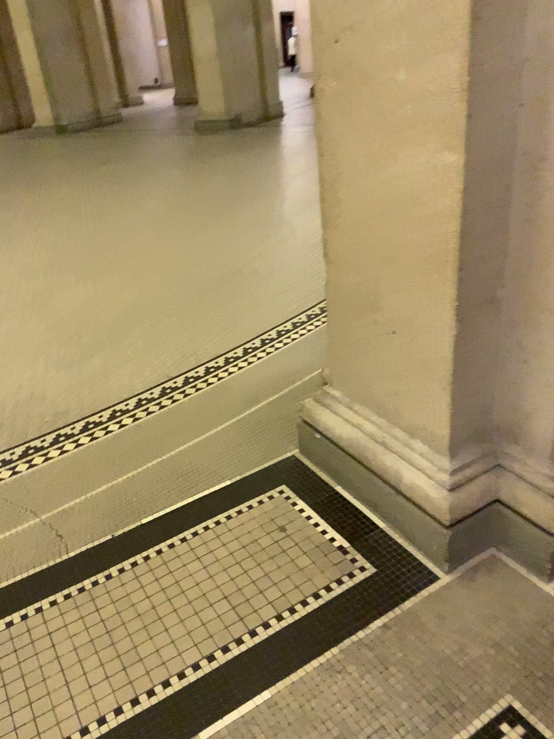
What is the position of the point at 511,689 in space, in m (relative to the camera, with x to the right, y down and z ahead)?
(0.53, 0.73, 1.37)

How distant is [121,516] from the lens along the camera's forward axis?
2010mm

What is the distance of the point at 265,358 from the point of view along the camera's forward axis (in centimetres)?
296

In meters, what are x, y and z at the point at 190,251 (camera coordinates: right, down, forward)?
(-0.65, -0.84, 4.65)

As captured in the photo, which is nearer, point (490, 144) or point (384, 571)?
point (490, 144)

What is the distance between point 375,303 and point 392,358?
164 millimetres

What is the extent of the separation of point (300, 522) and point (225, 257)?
2.88 m

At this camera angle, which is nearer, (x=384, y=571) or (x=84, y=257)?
(x=384, y=571)

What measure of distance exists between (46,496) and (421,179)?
1.62 meters

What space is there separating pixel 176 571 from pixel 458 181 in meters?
1.29

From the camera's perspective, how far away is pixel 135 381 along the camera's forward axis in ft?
9.39

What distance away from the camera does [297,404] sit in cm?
252

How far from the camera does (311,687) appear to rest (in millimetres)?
1415

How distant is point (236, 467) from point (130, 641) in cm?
74

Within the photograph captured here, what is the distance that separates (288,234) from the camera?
4.83 meters

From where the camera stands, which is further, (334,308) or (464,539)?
(334,308)

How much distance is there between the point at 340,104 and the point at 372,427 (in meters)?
0.93

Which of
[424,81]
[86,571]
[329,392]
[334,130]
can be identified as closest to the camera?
[424,81]

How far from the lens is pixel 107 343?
10.8ft

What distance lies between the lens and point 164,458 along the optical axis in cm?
228

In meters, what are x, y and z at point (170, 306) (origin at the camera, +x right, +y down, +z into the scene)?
(-0.64, -0.33, 3.69)

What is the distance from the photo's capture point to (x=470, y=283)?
1468 mm

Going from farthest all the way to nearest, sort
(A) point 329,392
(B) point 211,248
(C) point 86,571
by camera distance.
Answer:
(B) point 211,248 > (A) point 329,392 > (C) point 86,571
